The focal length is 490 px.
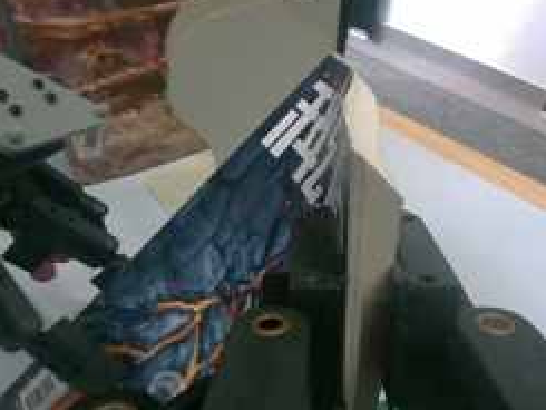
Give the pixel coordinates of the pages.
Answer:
(371, 228)

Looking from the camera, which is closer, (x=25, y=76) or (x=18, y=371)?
(x=25, y=76)

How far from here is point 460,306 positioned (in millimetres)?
76

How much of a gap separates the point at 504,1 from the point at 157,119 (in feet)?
5.126

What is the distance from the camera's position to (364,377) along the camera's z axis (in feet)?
0.273

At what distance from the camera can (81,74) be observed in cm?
38.5

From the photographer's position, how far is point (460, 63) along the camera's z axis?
5.861 feet

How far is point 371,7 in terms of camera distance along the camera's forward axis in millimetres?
1916

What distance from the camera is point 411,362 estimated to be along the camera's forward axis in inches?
3.06

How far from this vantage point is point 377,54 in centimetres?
194.3

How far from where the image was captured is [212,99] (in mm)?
318

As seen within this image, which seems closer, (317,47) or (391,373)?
(391,373)

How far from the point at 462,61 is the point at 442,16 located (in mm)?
179

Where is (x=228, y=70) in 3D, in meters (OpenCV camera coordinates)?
(-0.028, -0.086, 0.313)

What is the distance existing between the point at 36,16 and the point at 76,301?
20.3 centimetres

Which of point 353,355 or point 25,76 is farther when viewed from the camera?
point 25,76

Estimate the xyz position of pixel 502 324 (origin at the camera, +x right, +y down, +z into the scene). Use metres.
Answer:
(0.035, 0.018, 0.071)
